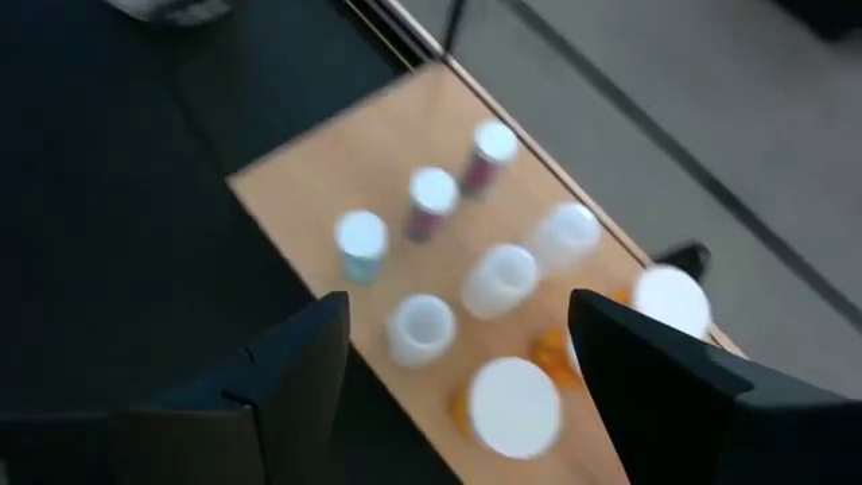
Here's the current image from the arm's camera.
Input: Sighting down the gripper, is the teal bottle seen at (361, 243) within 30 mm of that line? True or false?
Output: false
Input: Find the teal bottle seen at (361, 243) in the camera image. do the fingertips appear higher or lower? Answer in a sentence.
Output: The fingertips are lower in the camera image.
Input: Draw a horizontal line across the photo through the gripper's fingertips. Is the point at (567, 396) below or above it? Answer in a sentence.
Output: The point at (567, 396) appears below the gripper's fingertips in the photo.
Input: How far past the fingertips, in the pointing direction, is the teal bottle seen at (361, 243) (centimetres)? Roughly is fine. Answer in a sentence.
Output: The forward distance from the fingertips along the gripper's pointing direction to the teal bottle seen at (361, 243) is 12 cm.
